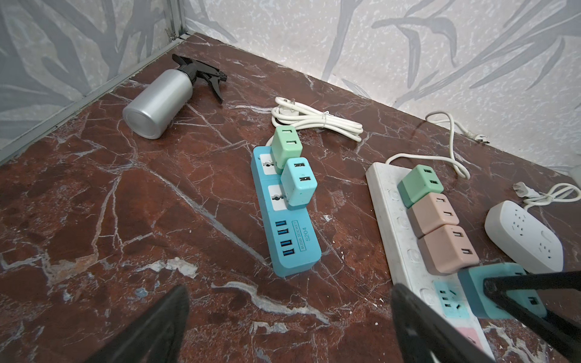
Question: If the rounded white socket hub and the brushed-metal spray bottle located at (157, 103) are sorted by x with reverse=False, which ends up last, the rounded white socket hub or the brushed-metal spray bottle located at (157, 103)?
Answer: The rounded white socket hub.

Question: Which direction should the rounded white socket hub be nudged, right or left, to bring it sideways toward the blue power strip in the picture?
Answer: Left.

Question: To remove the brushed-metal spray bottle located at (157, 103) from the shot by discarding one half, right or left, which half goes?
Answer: Left.

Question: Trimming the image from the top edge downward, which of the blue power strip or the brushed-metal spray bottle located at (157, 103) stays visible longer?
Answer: The blue power strip.

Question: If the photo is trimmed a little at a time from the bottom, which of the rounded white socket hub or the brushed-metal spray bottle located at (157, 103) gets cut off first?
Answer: The rounded white socket hub.

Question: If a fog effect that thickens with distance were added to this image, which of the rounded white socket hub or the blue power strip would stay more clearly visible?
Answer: The blue power strip.

